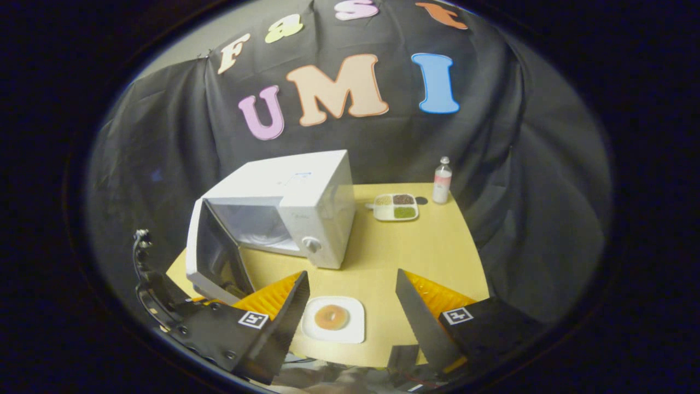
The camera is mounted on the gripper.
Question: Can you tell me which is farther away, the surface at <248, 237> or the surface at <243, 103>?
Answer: the surface at <243, 103>

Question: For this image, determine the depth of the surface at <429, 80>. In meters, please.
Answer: Roughly 0.432 m.

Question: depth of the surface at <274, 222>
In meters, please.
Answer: Maybe 0.575 m.

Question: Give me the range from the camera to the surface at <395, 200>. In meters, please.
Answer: That's 0.646 m.

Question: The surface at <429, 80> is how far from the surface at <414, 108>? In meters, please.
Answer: Roughly 0.149 m in a straight line.

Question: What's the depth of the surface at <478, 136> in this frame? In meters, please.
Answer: Approximately 0.518 m.

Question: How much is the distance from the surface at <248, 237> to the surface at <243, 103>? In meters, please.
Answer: Roughly 0.739 m.

